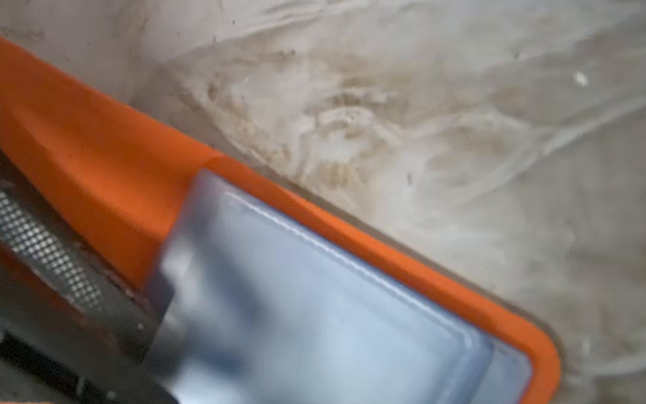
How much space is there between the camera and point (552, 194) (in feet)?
0.313

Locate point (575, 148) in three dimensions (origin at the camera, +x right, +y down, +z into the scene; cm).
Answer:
(4.2, -0.9, 9.5)

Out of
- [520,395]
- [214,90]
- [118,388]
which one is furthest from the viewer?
[214,90]

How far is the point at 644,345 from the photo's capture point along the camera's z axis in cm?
9.1

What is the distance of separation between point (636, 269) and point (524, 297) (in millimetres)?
17

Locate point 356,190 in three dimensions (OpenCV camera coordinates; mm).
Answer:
(6, -2, 102)

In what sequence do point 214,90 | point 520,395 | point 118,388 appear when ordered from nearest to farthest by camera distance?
point 118,388 < point 520,395 < point 214,90

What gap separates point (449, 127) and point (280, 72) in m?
0.037

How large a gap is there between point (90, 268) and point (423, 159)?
0.229 feet

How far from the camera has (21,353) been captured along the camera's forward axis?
0.063 m

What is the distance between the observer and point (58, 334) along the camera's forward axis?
0.206 feet

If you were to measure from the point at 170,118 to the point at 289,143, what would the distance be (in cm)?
3.1

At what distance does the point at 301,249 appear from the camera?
0.096 metres

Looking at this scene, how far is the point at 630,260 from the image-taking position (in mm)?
92

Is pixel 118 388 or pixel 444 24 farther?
pixel 444 24

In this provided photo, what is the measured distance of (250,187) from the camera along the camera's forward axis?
10.4 centimetres

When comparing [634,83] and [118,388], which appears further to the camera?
[634,83]

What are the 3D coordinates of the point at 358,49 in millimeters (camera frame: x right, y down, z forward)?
(6, -30, 105)

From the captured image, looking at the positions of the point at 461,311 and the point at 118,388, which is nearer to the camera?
the point at 118,388

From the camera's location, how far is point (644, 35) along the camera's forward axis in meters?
0.095

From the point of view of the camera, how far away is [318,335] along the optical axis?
94 mm

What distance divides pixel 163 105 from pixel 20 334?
6.8 centimetres
